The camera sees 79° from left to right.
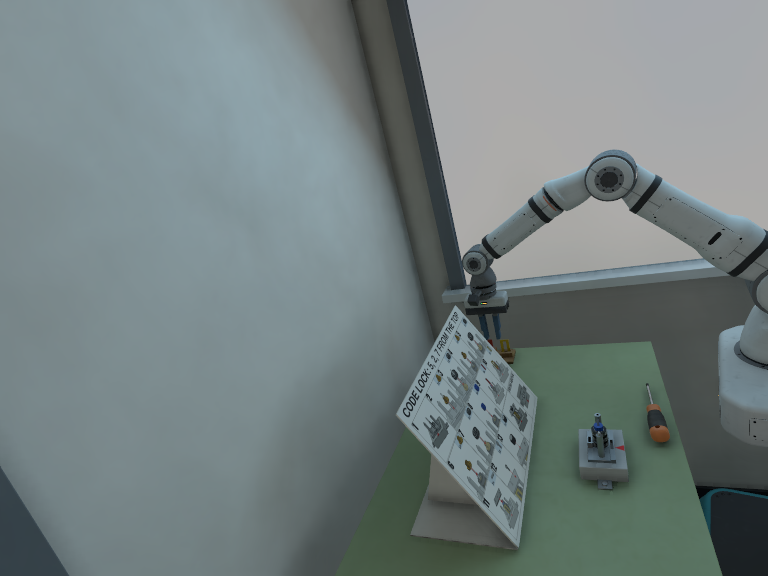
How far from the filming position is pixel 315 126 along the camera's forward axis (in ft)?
3.745

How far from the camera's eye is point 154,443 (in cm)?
64.9

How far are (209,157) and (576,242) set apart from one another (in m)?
1.110

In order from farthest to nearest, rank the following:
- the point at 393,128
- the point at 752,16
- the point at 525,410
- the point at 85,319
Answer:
the point at 393,128
the point at 752,16
the point at 525,410
the point at 85,319

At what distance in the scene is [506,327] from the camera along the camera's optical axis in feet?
5.413

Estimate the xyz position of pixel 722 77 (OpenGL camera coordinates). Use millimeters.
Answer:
(854, 531, -1166)

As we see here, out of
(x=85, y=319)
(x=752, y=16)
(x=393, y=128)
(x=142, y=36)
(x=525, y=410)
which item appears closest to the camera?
(x=85, y=319)

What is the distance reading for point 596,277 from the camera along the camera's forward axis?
4.597 feet

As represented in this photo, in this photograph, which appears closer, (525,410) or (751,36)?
(525,410)

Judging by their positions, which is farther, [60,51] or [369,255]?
[369,255]

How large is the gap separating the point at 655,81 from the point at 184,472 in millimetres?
1405

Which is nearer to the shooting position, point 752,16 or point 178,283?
point 178,283

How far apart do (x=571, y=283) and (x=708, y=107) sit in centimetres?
57.1

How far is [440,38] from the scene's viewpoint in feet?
4.450

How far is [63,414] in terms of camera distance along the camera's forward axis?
0.545 meters

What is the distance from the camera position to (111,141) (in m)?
0.639

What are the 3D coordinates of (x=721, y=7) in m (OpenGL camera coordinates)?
(0.815, 0.678, -1.117)

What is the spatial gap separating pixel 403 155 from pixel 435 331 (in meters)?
0.658

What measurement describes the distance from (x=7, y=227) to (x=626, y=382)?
1181 mm

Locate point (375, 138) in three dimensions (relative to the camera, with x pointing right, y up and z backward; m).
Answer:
(-0.027, 0.476, -1.471)

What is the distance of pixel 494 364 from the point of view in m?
1.060

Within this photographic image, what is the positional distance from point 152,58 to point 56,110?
201 mm

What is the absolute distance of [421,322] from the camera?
1.671 meters
